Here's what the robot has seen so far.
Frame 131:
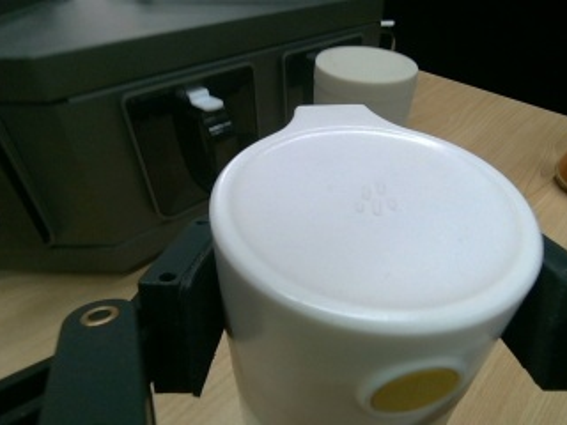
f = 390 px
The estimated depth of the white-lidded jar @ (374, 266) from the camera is 5.9 cm.
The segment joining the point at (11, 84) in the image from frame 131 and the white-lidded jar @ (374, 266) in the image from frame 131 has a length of 18.8 cm.
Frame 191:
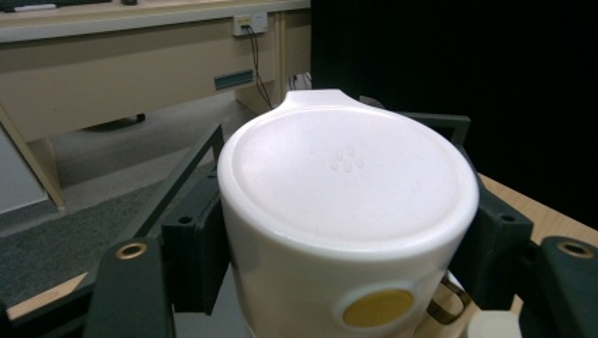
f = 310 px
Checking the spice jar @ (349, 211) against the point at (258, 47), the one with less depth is the spice jar @ (349, 211).
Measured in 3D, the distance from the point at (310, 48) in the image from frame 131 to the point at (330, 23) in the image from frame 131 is 2.4 cm.
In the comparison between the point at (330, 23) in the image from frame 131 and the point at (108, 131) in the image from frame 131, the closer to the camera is the point at (108, 131) in the image from frame 131.
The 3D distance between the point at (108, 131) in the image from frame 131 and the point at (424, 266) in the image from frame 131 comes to 18.9 cm.
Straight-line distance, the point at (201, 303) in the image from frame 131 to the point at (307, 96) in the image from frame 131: 23.6 cm.
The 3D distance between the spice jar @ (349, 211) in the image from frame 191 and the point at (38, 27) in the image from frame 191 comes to 153.2 cm.
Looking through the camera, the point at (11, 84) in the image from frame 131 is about 17.6 cm away.
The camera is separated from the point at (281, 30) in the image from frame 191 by 163.2 cm.
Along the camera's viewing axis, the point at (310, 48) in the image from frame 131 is 26.4 cm out.
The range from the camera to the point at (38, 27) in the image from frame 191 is 112.0 cm.
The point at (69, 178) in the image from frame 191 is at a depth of 165.2 cm.
